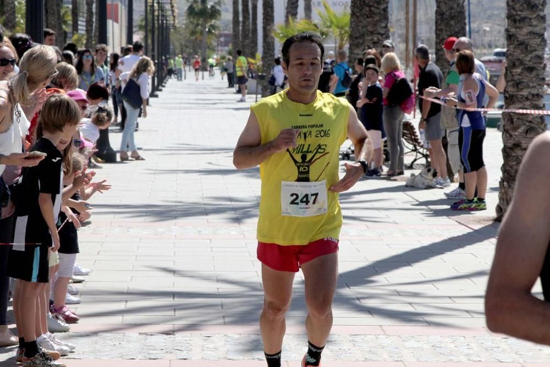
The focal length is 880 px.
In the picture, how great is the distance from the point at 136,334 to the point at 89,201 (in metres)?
5.47

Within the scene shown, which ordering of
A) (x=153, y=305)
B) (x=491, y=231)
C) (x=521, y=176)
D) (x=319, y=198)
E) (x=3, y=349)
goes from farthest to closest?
(x=491, y=231), (x=153, y=305), (x=3, y=349), (x=319, y=198), (x=521, y=176)

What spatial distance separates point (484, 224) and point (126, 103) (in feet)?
24.8

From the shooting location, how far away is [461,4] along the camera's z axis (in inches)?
572

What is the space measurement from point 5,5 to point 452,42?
1564cm

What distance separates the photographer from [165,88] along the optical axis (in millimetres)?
51281

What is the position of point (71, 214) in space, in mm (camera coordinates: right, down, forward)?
(-1274, 196, 5512)

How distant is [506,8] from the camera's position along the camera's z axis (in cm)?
974

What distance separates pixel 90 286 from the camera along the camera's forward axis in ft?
22.3

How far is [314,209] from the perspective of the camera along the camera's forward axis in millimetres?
4332

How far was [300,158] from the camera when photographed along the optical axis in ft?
14.2

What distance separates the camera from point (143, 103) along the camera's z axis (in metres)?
15.6

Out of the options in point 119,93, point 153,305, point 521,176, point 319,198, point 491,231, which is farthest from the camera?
point 119,93

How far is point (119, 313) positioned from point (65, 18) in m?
65.7

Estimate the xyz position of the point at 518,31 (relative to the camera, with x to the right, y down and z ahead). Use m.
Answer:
(2.69, -1.68, 9.73)

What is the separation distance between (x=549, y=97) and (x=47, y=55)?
21.4m

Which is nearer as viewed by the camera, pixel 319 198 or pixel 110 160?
pixel 319 198

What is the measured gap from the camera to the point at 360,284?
274 inches

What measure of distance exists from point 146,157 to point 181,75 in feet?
187

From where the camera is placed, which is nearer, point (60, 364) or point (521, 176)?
point (521, 176)

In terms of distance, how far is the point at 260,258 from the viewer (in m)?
4.40

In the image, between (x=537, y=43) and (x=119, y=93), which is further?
(x=119, y=93)

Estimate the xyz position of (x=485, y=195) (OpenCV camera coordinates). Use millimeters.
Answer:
(2562, 147, 10734)
